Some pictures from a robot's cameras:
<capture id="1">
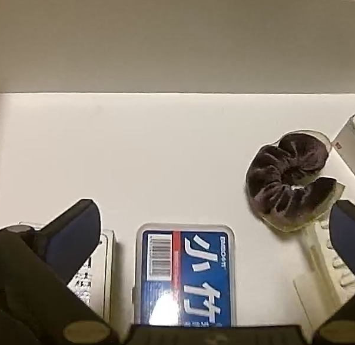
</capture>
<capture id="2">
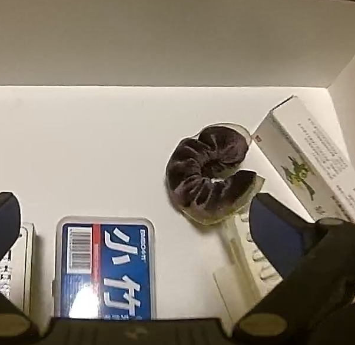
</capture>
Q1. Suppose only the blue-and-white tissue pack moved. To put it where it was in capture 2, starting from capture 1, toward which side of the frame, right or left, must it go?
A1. Left.

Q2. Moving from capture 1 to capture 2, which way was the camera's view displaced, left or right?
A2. Right.

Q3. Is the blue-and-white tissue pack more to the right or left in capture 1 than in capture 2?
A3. Right.

